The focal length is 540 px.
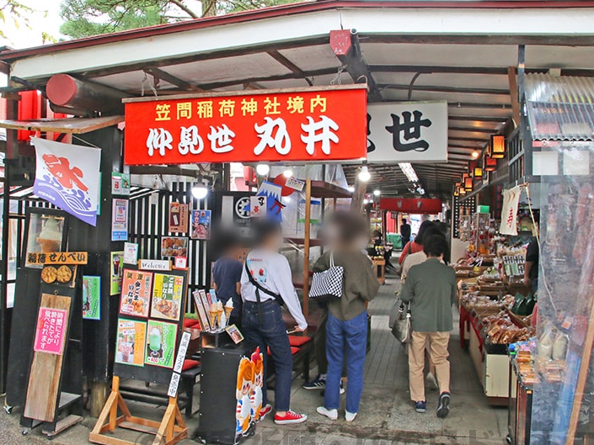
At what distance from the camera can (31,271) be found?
6.03 meters

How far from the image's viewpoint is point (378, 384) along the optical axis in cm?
745

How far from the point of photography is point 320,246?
29.2 ft

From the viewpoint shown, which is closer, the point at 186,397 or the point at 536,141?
the point at 536,141

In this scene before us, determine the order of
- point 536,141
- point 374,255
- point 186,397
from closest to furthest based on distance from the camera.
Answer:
1. point 536,141
2. point 186,397
3. point 374,255

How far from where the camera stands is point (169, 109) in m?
5.33

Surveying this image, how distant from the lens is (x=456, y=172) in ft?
55.0

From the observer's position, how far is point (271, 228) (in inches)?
234

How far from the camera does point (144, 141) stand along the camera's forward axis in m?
5.41

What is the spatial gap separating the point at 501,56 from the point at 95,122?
163 inches

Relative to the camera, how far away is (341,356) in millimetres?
6149

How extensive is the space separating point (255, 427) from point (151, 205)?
4.60m

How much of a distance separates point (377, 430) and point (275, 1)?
11.4 m

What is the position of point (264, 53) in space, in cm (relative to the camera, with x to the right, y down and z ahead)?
(-32, -169, 535)

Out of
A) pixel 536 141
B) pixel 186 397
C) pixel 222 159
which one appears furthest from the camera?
pixel 186 397

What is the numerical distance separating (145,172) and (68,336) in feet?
9.73

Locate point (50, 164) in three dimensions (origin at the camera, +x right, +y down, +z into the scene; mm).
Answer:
(-2651, -624, 5648)

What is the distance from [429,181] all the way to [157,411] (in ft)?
55.5

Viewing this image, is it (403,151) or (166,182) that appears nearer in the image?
(403,151)

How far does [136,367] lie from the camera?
559 cm

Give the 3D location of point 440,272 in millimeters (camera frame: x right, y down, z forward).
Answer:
(1674, 592, 6367)

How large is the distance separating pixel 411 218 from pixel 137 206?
35943 millimetres

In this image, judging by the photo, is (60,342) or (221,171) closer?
(60,342)
